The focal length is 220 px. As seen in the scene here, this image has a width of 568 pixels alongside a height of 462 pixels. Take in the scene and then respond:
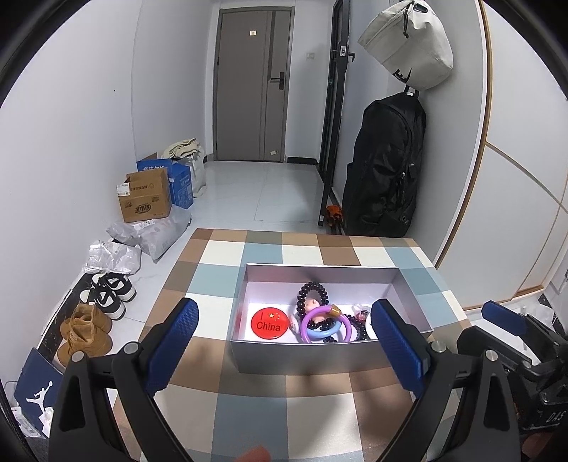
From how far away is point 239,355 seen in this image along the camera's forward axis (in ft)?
0.52

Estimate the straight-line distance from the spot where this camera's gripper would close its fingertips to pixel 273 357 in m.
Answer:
0.07

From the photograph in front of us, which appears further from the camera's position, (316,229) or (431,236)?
(316,229)

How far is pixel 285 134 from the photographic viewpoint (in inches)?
89.30

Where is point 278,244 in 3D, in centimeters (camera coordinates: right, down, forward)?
(-0.8, 0.3, 37.3)

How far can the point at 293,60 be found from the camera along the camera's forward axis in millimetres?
1749

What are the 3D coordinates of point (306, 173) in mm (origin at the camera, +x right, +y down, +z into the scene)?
(238, -699, 2155)

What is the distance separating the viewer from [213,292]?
0.27 m

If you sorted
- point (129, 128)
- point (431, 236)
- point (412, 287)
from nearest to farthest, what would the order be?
1. point (412, 287)
2. point (431, 236)
3. point (129, 128)

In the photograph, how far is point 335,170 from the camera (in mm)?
1463

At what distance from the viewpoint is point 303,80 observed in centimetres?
189.2

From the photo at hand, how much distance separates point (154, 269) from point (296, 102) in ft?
7.08

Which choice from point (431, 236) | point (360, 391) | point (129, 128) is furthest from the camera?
point (129, 128)

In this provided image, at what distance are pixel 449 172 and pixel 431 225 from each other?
14.5 centimetres

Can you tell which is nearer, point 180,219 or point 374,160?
point 374,160

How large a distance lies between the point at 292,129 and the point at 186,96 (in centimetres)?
122.0

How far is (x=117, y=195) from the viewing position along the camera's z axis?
90.3cm

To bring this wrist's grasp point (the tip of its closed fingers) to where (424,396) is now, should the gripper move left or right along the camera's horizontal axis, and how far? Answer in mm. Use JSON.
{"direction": "right", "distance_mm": 41}

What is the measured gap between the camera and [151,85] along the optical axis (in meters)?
0.94

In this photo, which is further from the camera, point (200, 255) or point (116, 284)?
point (116, 284)

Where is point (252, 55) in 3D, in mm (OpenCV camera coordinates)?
(-332, -2025, 1707)

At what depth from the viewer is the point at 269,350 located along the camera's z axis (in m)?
0.15

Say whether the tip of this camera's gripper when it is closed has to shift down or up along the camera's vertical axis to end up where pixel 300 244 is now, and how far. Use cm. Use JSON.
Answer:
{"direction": "up", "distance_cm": 3.1}

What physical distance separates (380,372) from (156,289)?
0.86m

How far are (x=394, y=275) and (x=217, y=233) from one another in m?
0.30

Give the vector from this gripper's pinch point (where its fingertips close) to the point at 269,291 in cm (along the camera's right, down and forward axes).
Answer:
(-1.5, 2.2, 11.7)

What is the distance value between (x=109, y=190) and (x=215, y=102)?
5.779 ft
